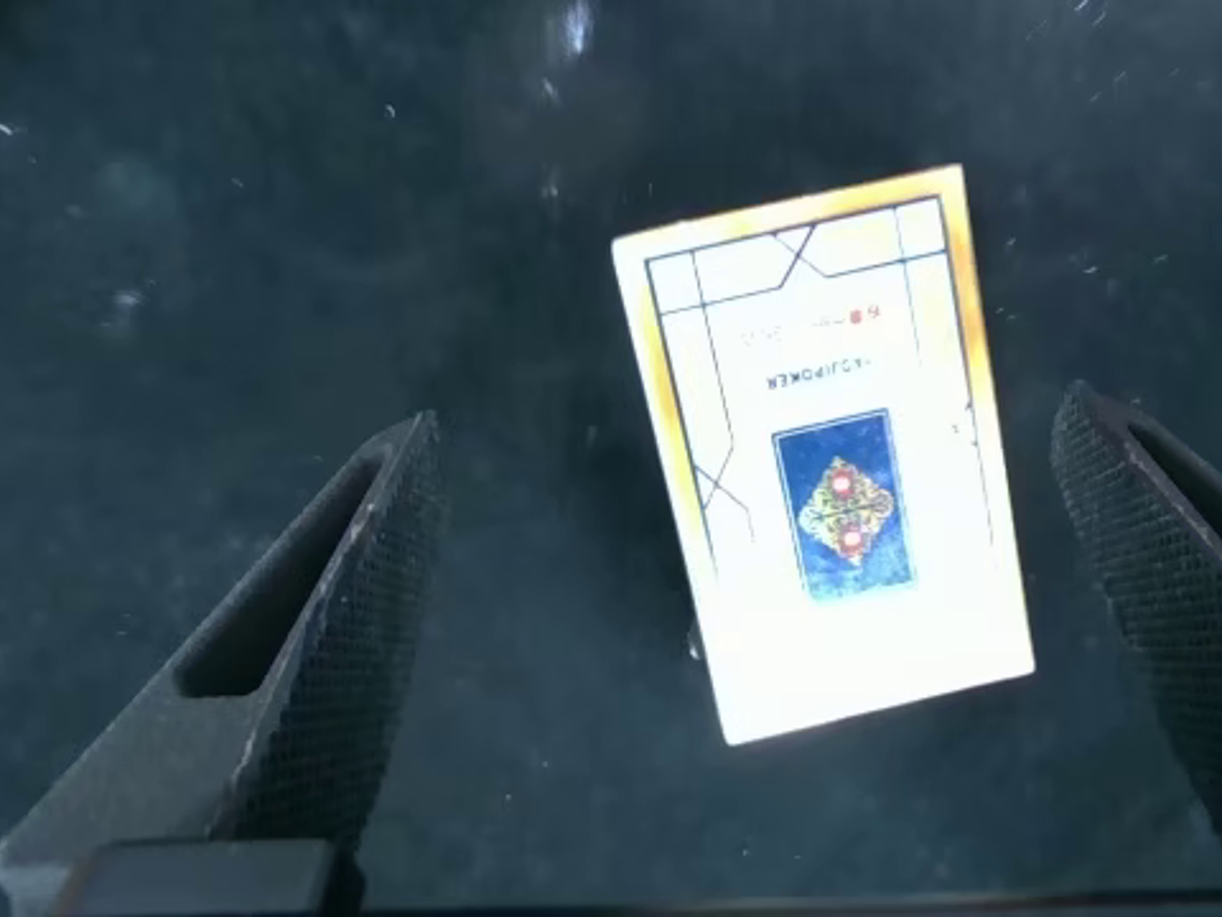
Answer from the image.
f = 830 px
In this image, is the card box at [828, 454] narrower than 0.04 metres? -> no
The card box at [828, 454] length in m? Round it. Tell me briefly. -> around 0.09 metres
